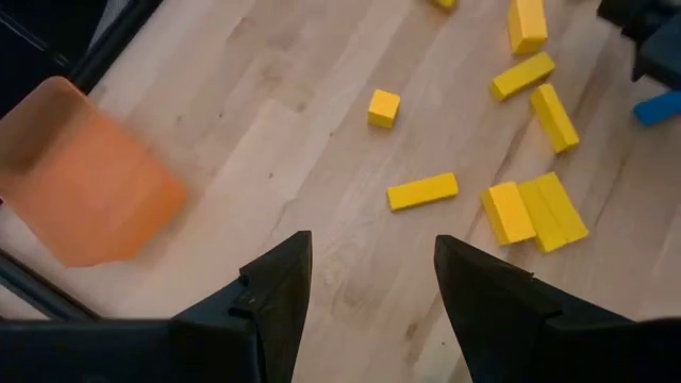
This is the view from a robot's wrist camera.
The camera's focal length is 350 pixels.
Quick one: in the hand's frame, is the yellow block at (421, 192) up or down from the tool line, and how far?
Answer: down by 2.7 in
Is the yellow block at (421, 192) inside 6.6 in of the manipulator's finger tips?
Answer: no
